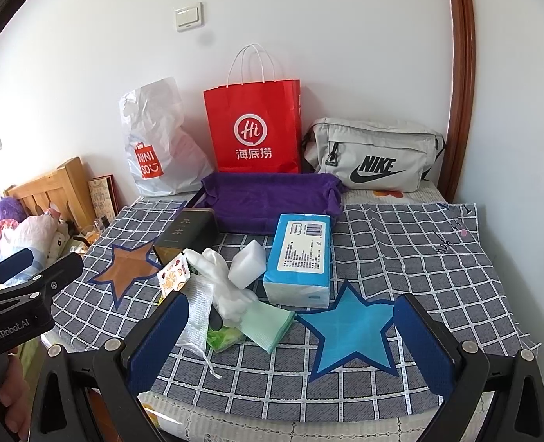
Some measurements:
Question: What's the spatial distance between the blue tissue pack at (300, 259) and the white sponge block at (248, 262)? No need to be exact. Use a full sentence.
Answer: Between the blue tissue pack at (300, 259) and the white sponge block at (248, 262), the distance is 7 centimeters.

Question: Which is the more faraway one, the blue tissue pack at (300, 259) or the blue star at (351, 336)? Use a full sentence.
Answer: Between the blue tissue pack at (300, 259) and the blue star at (351, 336), the object deeper in the scene is the blue tissue pack.

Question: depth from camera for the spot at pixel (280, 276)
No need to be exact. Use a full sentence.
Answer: The camera depth at the spot at pixel (280, 276) is 32 centimeters.

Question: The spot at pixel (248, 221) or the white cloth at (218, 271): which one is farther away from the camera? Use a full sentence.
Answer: Looking at the spot at pixel (248, 221) and the white cloth at (218, 271), the one further back is the spot at pixel (248, 221).

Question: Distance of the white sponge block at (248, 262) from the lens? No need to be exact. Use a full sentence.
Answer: Along the camera's viewing axis, the white sponge block at (248, 262) is 33 centimeters out.

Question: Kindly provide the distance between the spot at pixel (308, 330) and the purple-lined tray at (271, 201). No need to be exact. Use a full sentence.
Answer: The segment joining the spot at pixel (308, 330) and the purple-lined tray at (271, 201) has a length of 34 centimeters.

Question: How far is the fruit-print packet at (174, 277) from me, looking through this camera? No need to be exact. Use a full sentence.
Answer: The distance from the camera to the fruit-print packet at (174, 277) is 32 centimeters.

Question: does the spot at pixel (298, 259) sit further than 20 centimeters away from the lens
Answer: yes

